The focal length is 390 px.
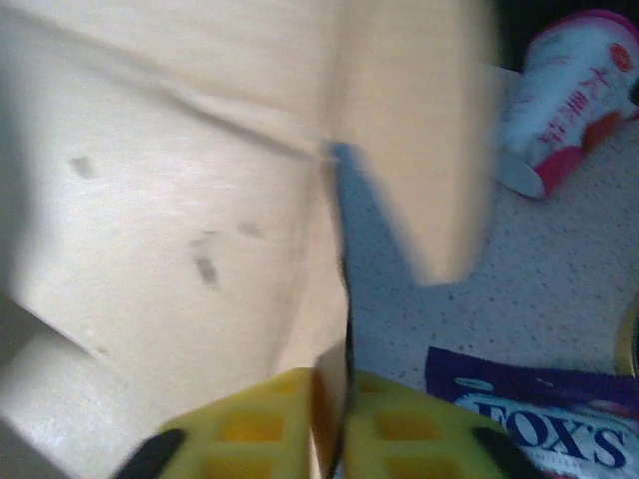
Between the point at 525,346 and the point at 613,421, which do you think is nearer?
the point at 613,421

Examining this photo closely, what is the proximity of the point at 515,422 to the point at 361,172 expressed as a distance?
220 millimetres

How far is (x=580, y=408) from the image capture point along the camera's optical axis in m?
0.22

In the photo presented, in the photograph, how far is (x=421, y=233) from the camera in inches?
12.33

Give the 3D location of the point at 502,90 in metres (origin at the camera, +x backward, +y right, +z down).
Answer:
(-0.347, 0.163, -0.137)

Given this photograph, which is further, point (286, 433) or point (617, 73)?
point (617, 73)

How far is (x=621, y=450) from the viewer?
0.20m

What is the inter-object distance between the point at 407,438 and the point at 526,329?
9.20 inches

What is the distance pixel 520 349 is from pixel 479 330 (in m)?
0.03

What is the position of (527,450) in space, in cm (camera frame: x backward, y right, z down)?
(-21.6, 11.6, 11.6)

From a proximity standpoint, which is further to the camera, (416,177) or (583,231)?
(416,177)

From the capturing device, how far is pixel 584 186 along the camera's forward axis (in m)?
0.30

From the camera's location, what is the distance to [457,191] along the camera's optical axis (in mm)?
320

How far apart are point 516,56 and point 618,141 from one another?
0.363ft

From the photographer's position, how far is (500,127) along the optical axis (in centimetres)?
27.3

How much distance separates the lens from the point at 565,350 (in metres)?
0.26

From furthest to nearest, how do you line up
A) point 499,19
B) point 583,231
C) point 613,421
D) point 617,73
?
1. point 499,19
2. point 583,231
3. point 617,73
4. point 613,421

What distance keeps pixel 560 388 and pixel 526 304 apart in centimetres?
6.0

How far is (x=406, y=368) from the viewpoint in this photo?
277 millimetres

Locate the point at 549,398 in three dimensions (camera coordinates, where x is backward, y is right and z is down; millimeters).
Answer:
(-231, 137, 93)

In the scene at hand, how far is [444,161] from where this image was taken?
0.33 m

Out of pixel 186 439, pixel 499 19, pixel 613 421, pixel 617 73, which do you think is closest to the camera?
pixel 186 439

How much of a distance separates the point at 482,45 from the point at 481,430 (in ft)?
1.22
